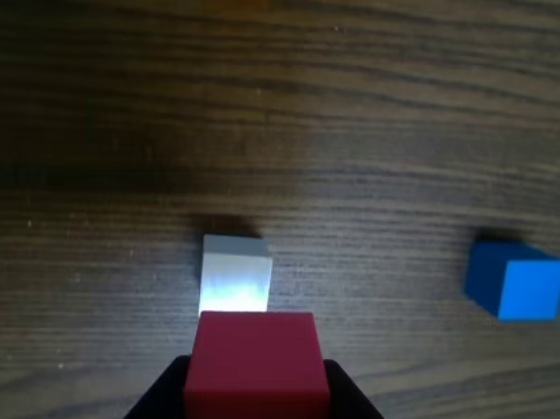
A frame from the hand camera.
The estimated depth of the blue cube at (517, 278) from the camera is 18.3 centimetres.
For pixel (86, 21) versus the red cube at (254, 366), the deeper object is pixel (86, 21).
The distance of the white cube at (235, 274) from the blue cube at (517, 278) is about 11.4 centimetres.
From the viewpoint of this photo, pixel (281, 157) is 18.4 centimetres away.
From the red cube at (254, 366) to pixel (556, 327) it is 20.1 centimetres.
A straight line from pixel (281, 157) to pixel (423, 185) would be 6.4 centimetres long.
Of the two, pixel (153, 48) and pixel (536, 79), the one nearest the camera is pixel (153, 48).
